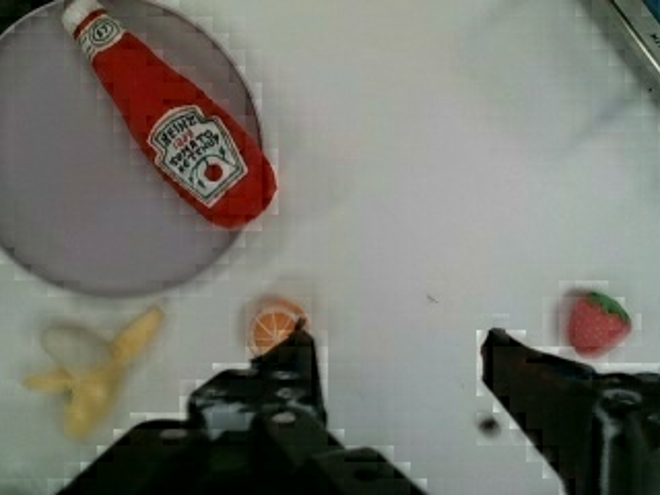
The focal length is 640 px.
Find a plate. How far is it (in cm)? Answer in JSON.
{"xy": [40, 207], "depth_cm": 53.3}
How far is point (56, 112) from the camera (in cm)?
52.6
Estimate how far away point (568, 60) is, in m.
0.548
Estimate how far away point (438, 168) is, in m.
0.553
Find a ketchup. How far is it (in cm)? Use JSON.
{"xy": [174, 128], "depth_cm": 46.6}
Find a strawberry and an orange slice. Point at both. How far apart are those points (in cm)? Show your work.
Strawberry: pixel (599, 320), depth ≈ 54.0 cm
Orange slice: pixel (275, 322), depth ≈ 54.6 cm
Offset in the image plane ≈ 27.4 cm
Depth offset = 54.6 - 54.0 = 0.6 cm
Total distance = √(offset in the image plane² + depth offset²) = √(27.4² + 0.6²) = 27.4 cm
